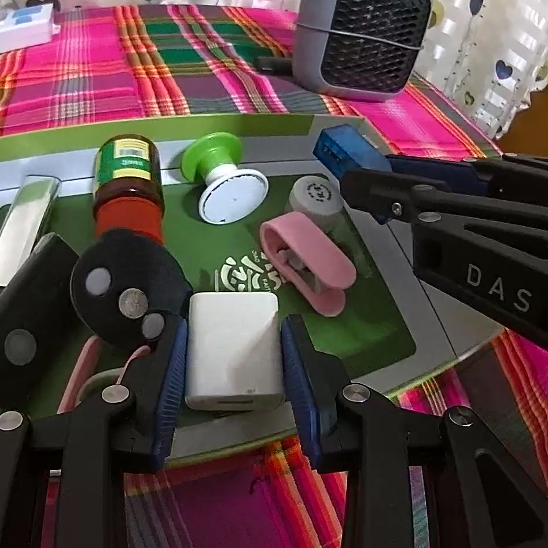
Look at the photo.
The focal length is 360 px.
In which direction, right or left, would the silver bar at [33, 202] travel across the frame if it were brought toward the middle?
right
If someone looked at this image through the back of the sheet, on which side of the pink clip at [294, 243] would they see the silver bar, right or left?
right
